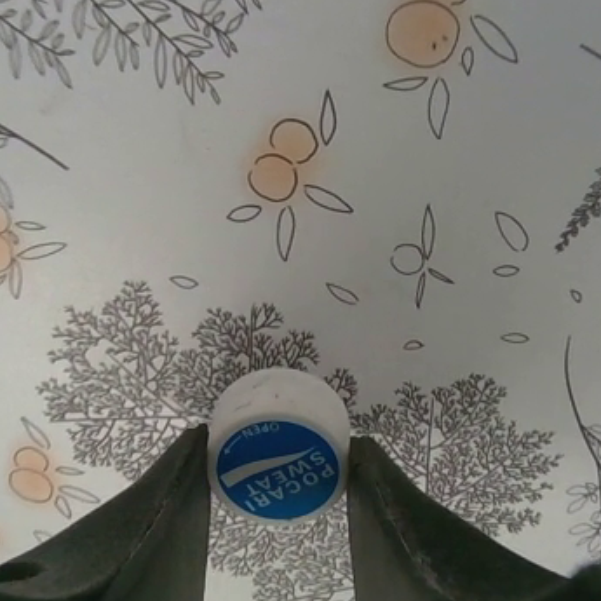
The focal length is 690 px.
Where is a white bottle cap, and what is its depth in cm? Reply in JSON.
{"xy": [276, 452], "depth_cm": 13.5}
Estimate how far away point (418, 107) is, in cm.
12.6
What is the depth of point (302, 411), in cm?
13.3
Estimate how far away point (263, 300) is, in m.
0.145
